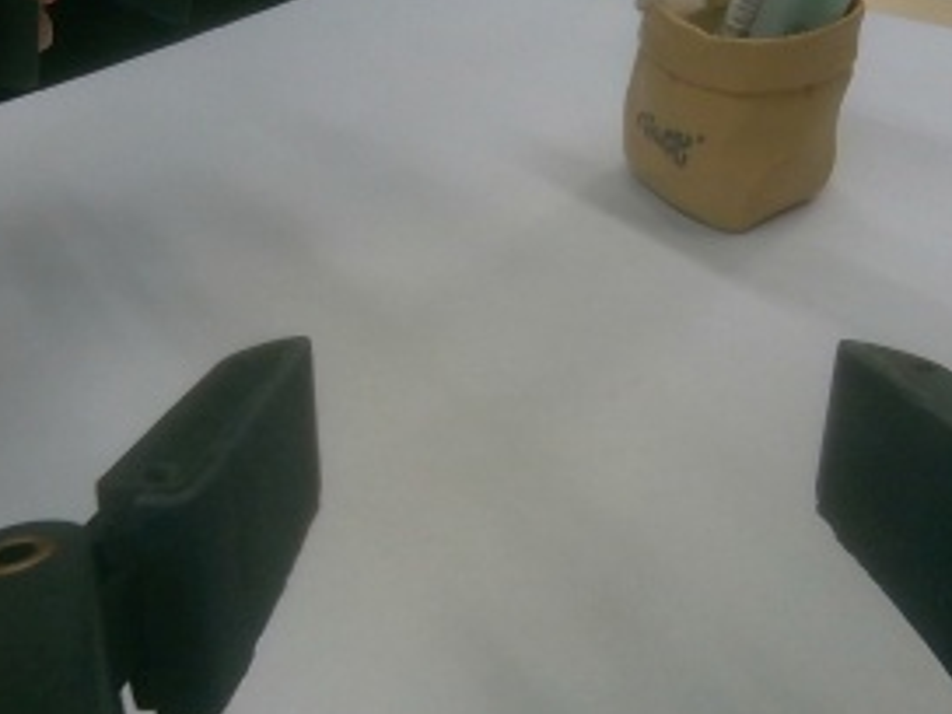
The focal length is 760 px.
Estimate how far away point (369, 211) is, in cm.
33.2
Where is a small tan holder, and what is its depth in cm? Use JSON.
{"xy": [733, 96], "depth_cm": 25.7}
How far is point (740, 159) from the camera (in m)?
0.271
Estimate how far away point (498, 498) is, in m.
0.216
